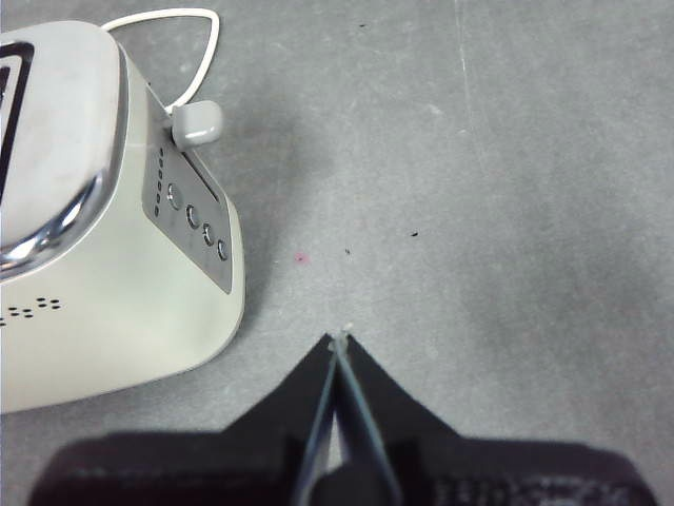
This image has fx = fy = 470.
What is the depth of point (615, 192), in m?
0.347
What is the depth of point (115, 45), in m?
0.239
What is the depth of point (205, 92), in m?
0.474
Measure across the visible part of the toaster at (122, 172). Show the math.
Actual size ≈ 20.7 cm
Opposite edges: (122, 47), (122, 387)
Size in pixels = 387 - 47 = 340 px
